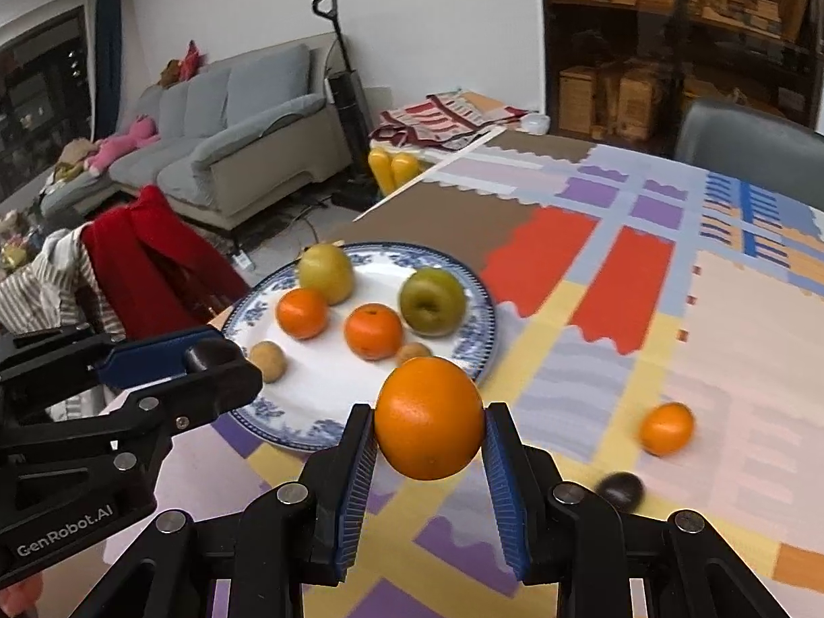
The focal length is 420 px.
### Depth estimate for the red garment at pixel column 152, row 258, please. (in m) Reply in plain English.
From the lens, the red garment at pixel column 152, row 258 is about 0.457 m away.

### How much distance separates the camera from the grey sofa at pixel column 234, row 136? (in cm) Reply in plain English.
The grey sofa at pixel column 234, row 136 lies at roughly 151.9 cm from the camera.

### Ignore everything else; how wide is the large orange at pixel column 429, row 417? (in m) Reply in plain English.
In reality, the large orange at pixel column 429, row 417 is 0.031 m wide.

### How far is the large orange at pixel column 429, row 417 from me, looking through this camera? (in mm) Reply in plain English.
The large orange at pixel column 429, row 417 appears at a camera distance of 100 mm.

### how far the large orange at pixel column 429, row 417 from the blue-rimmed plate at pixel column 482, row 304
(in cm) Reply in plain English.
The distance of the large orange at pixel column 429, row 417 from the blue-rimmed plate at pixel column 482, row 304 is about 21.7 cm.

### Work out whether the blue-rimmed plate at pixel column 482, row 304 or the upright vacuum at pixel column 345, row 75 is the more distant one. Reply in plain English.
Of the blue-rimmed plate at pixel column 482, row 304 and the upright vacuum at pixel column 345, row 75, the one with the larger depth is the upright vacuum.

